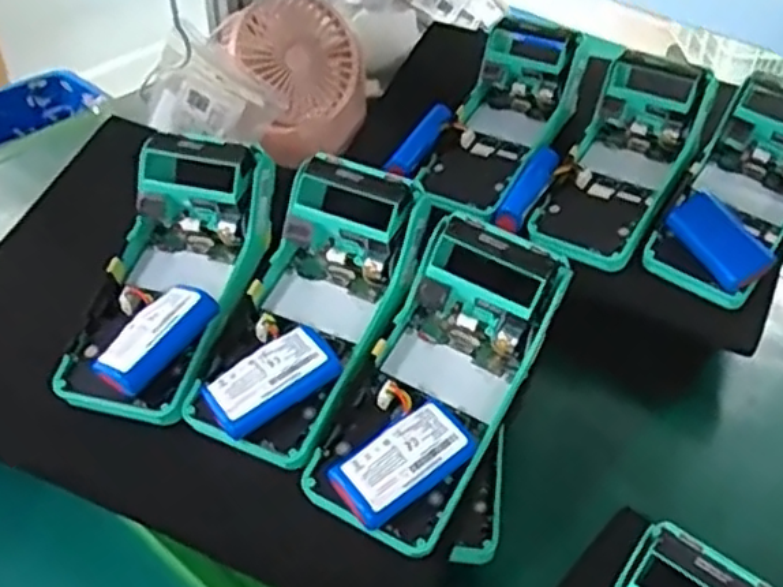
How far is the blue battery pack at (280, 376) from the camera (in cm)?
42.2
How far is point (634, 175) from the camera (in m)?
0.57
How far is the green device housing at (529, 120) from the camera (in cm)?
65.1
